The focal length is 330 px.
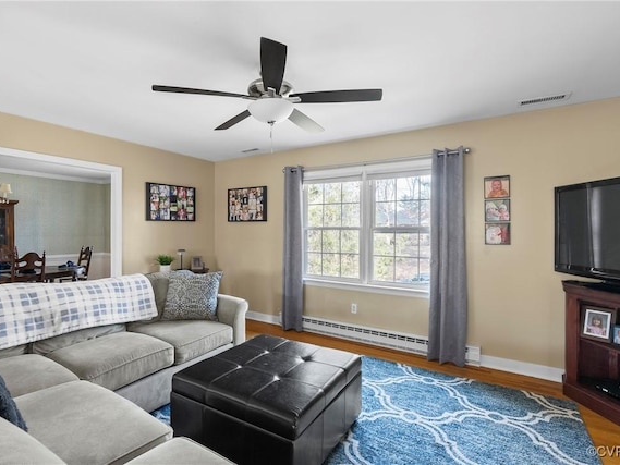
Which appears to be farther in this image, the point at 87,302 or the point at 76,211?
the point at 76,211

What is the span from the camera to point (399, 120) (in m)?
3.24

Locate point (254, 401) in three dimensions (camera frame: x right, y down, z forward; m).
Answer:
(-0.28, 0.86, 1.67)

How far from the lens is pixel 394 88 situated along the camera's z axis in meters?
2.54

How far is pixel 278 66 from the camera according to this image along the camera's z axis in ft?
5.69

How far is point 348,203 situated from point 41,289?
3.05m

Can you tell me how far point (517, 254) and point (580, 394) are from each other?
3.85 feet

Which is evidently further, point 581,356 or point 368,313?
point 368,313

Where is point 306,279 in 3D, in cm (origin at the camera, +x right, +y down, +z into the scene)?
(-5, 61, 427)

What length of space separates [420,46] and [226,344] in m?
2.67

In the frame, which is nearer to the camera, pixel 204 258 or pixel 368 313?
pixel 368 313

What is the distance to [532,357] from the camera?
2.99 meters

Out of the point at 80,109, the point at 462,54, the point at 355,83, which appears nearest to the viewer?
the point at 462,54

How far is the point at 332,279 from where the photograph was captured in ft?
13.6

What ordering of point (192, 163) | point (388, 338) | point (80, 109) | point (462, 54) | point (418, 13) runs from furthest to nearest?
1. point (192, 163)
2. point (388, 338)
3. point (80, 109)
4. point (462, 54)
5. point (418, 13)

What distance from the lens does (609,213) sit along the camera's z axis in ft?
7.78

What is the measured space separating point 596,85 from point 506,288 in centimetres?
176

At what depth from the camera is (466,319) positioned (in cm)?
322

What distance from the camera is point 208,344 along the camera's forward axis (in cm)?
268

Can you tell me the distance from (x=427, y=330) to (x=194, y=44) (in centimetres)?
326

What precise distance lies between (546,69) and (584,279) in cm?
177

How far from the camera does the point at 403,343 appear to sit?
11.7ft

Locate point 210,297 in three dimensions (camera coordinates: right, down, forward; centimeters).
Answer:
(-92, 61, 303)
